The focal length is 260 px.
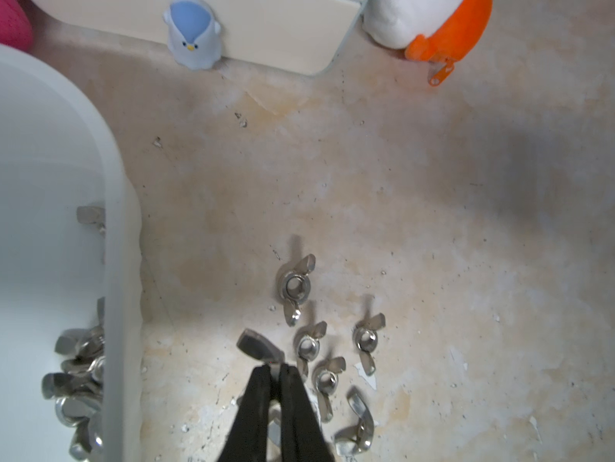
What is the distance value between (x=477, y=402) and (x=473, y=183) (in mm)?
151

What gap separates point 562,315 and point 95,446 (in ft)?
1.070

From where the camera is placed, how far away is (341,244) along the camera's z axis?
177mm

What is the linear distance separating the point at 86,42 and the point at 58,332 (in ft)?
0.515

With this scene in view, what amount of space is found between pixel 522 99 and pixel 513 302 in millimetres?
162

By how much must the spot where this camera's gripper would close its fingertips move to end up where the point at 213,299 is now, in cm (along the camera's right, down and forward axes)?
(-4.6, -1.2, 5.4)

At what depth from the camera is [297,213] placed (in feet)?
0.558

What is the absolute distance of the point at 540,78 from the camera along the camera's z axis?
0.255 m

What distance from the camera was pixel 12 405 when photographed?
113 mm

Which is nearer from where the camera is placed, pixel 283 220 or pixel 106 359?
pixel 106 359

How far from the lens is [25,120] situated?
100 millimetres

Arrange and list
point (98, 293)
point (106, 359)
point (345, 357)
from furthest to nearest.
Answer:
1. point (345, 357)
2. point (98, 293)
3. point (106, 359)

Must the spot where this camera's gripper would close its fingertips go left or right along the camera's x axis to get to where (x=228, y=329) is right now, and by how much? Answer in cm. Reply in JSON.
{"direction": "left", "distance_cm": 3.7}

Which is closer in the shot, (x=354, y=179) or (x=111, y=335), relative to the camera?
(x=111, y=335)

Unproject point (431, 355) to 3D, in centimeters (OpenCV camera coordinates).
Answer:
(8.5, 8.1, 18.9)

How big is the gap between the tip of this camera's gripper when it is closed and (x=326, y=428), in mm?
95

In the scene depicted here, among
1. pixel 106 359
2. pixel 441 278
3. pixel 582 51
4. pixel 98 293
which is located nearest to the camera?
pixel 106 359

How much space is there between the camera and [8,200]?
0.120 metres

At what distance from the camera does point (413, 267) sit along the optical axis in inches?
7.57

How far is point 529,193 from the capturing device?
0.234 metres

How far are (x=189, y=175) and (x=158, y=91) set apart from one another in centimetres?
5.3

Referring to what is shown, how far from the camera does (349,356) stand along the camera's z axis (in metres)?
0.171

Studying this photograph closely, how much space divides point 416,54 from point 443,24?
0.061 ft

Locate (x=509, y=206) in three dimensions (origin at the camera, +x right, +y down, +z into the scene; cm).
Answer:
(16.1, -1.8, 22.6)

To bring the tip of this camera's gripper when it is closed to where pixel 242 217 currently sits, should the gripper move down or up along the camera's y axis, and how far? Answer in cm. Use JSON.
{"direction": "up", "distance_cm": 5.8}

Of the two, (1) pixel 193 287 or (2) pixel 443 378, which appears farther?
(2) pixel 443 378

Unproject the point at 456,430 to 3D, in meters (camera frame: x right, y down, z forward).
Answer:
(0.101, 0.129, 0.189)
